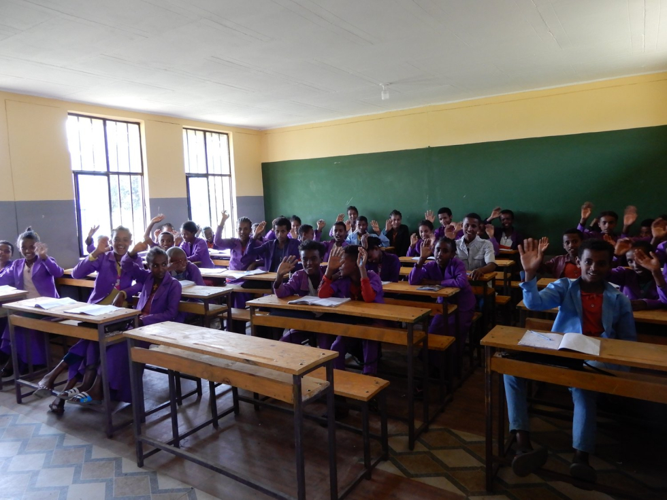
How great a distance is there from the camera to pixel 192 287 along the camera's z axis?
153 inches

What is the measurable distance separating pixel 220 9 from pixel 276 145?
5.94 metres

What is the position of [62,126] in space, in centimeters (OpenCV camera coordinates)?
(-362, -165, 601)

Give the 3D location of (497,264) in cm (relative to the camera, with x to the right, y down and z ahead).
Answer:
(166, 15, 455)

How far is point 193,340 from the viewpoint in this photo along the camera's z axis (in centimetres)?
235

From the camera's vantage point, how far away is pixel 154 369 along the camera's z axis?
365 centimetres

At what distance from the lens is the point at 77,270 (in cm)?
412

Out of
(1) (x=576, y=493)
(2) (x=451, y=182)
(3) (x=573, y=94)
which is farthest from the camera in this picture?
(2) (x=451, y=182)

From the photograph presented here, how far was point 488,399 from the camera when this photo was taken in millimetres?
2230

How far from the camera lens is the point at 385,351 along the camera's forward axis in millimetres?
4402

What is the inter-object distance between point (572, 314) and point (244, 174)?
24.6 feet

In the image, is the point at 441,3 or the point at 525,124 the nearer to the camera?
the point at 441,3

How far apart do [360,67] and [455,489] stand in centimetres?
427

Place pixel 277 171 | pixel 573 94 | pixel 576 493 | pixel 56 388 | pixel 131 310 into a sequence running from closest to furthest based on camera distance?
pixel 576 493, pixel 131 310, pixel 56 388, pixel 573 94, pixel 277 171

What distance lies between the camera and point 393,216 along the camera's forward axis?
734cm

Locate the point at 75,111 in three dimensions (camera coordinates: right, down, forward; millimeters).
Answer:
(-3577, -1928, 6227)

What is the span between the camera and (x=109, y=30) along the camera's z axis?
12.0 feet

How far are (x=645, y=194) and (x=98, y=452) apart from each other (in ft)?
21.8

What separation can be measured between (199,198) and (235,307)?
3.93m

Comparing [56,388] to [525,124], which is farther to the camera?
[525,124]

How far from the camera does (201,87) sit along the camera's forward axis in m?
5.64

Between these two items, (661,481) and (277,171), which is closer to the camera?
(661,481)

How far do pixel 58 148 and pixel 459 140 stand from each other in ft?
19.0
